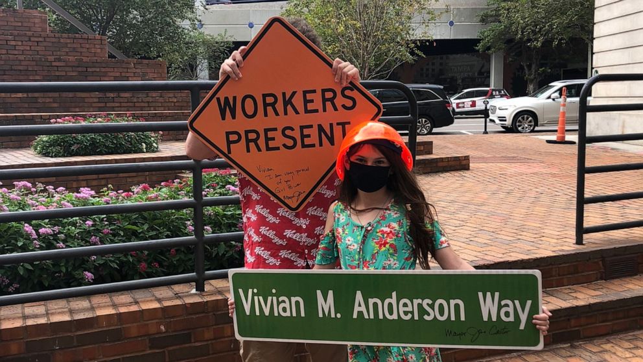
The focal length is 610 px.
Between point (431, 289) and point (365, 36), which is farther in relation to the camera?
point (365, 36)

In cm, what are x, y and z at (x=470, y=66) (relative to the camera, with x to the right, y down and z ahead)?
(1069, -822, 4369)

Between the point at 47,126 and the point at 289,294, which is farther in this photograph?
the point at 47,126

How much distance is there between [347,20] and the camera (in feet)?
45.0

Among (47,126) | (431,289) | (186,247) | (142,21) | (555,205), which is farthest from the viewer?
(142,21)

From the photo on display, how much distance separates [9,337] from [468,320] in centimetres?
231

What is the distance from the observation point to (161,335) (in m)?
3.34

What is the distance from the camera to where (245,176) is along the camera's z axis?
2.46 meters

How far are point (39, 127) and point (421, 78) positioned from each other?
42.8 metres

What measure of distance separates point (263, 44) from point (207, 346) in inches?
73.0

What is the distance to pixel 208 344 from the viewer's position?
3.45 meters

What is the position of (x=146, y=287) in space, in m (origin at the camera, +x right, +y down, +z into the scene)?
(-1.00, 0.60, 3.46)

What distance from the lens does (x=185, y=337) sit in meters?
3.39

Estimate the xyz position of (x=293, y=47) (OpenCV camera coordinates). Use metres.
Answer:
(-0.11, -0.53, 2.43)

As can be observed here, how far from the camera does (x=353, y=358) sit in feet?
7.19

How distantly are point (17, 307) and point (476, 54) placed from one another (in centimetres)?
4269

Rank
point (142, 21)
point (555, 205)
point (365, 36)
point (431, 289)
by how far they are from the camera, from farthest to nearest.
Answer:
point (142, 21) > point (365, 36) > point (555, 205) > point (431, 289)

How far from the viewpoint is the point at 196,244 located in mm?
3529

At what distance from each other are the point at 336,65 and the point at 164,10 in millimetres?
15389

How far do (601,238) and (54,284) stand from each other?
4.04 m

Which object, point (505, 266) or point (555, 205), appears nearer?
point (505, 266)

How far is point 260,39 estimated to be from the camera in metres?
2.39

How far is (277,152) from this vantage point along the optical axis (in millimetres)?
2480
